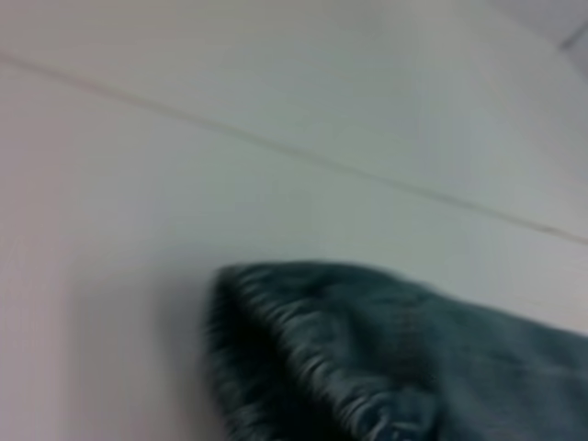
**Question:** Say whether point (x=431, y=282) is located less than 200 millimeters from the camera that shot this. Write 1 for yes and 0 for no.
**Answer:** 0

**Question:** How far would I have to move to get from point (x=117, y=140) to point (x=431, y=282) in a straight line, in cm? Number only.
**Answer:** 22.4

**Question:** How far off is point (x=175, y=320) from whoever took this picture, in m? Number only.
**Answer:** 0.253

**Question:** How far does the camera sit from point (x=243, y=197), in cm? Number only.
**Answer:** 33.5

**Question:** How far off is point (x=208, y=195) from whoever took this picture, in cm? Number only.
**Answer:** 31.9

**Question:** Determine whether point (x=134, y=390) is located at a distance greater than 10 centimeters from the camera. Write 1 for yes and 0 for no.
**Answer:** 1

